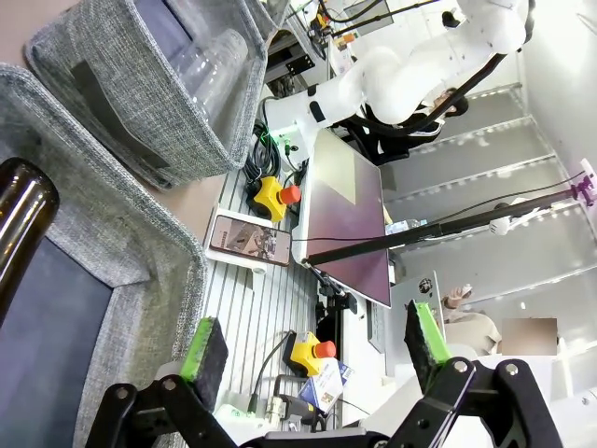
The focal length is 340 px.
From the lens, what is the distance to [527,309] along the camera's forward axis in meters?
2.252

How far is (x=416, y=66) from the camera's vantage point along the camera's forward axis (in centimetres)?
70.0

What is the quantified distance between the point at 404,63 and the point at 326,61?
1210 millimetres

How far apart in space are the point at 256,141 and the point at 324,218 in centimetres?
29.4

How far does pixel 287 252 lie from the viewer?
0.632m

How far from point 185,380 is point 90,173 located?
0.175 meters

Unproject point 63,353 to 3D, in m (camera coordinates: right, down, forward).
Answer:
(-0.175, 0.093, 0.197)

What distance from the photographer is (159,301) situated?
0.270 meters

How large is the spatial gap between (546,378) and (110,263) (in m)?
0.778

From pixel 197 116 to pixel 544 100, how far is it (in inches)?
148.08

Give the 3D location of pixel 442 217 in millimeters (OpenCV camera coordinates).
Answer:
(1392, -107, 3059)

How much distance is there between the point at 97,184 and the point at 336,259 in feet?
1.729

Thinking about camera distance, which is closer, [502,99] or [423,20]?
[423,20]

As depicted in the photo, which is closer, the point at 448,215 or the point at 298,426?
the point at 298,426

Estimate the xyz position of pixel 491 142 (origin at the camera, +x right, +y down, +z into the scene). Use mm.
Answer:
(2061, -927, 3127)

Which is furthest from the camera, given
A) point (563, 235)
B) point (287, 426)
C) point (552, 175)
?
point (552, 175)

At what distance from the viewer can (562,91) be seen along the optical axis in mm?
2198

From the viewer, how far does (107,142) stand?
26.6 cm

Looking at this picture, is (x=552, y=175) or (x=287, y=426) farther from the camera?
(x=552, y=175)

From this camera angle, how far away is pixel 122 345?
9.57 inches

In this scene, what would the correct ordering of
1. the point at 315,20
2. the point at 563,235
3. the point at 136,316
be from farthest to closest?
the point at 563,235
the point at 315,20
the point at 136,316

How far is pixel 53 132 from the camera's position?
17.3 centimetres

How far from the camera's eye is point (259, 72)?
1.447 feet
